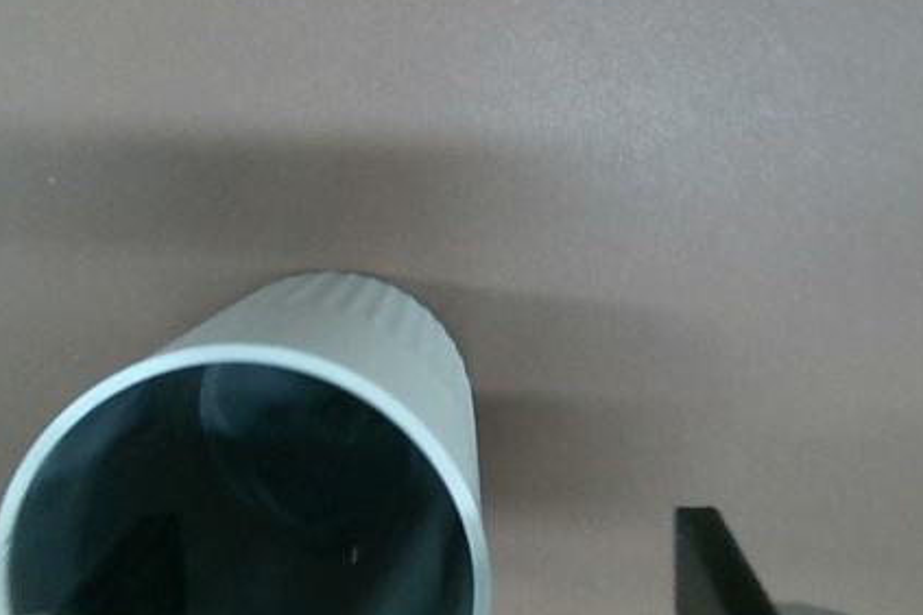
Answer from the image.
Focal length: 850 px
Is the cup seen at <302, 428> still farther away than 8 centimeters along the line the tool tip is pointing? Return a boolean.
false
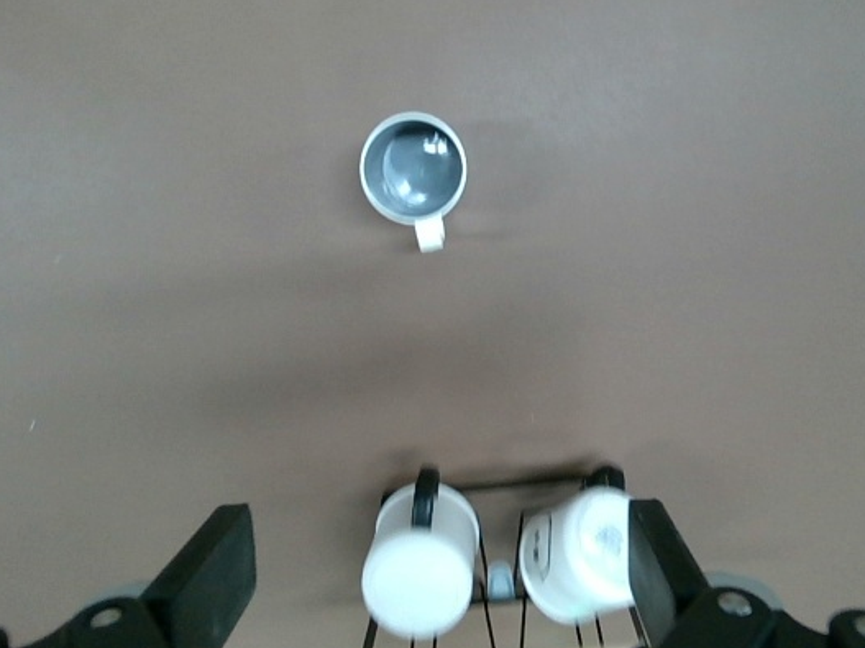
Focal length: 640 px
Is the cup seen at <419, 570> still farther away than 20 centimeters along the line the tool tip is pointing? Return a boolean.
true
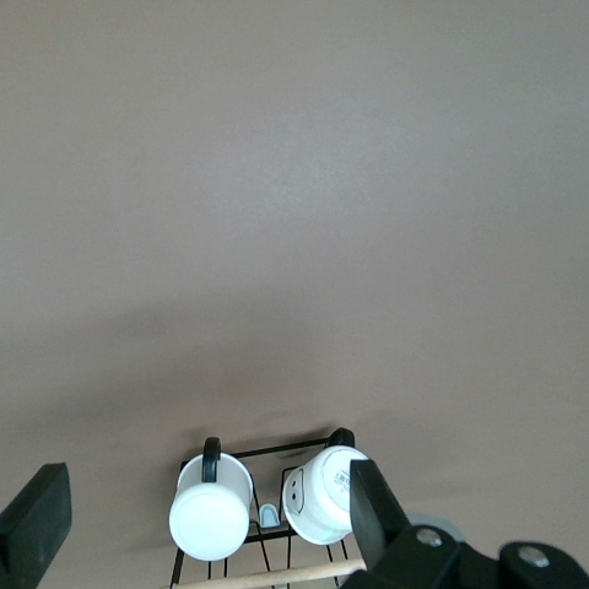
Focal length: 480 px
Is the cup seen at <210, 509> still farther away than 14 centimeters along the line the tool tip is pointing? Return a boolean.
true
